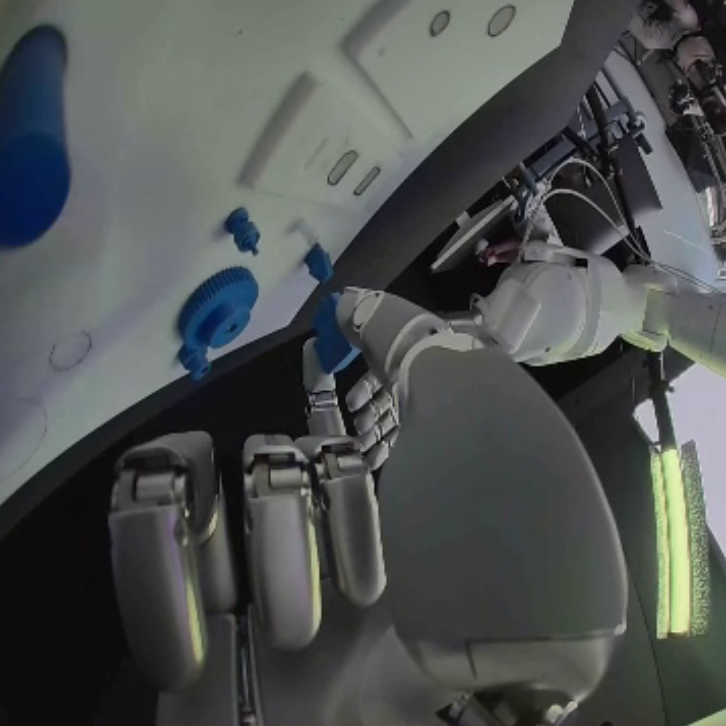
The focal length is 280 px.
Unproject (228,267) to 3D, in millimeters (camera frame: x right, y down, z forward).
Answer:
(-88, -52, 168)

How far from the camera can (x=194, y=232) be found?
121 mm

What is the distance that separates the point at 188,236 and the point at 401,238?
34.8 cm

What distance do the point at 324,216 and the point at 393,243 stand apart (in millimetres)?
224

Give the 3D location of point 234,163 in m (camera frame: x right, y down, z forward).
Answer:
(-0.059, -0.074, 0.109)

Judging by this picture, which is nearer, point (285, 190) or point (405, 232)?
point (285, 190)

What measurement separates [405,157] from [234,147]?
14.5 cm

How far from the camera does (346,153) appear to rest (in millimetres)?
148

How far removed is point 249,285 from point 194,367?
6.9 centimetres

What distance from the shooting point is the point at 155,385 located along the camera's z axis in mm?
192

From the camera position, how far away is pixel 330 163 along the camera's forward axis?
146mm

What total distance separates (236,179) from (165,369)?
0.14m

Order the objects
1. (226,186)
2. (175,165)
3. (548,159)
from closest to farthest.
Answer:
(175,165), (226,186), (548,159)

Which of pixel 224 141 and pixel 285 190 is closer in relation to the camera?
pixel 224 141

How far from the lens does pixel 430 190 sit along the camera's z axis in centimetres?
31.5

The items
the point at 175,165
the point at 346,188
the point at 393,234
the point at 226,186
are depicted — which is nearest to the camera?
the point at 175,165

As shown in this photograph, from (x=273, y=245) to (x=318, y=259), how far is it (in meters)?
0.05

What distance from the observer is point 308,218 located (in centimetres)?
19.4

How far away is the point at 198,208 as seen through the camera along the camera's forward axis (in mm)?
112

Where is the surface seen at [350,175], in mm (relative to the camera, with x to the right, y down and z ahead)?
(-9, -101, 171)

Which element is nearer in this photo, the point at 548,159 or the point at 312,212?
the point at 312,212

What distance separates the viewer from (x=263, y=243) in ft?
0.58

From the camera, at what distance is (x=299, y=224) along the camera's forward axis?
7.50 inches
